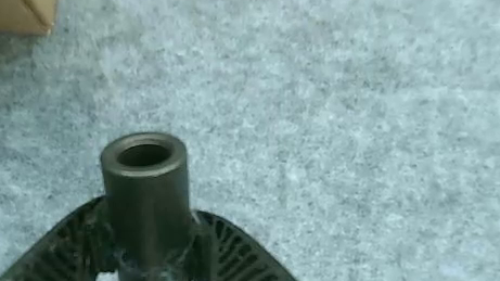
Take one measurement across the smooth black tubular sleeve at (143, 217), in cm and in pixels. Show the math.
Physical size ~ 1.8 cm
Opposite edges: (108, 221), (191, 212)
Size in the image = sqrt((191 - 108)**2 + (221 - 212)**2) = 83 px
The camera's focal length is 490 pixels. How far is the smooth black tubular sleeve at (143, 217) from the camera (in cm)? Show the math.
Distance = focal length * physical size / size in the image = 490 * 1.8 / 83 = 10.6 cm
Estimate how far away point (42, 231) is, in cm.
16.2
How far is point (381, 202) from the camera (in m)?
0.16
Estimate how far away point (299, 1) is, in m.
0.17
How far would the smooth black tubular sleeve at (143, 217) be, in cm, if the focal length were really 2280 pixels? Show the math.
Distance = focal length * physical size / size in the image = 2280 * 1.8 / 83 = 49.4 cm
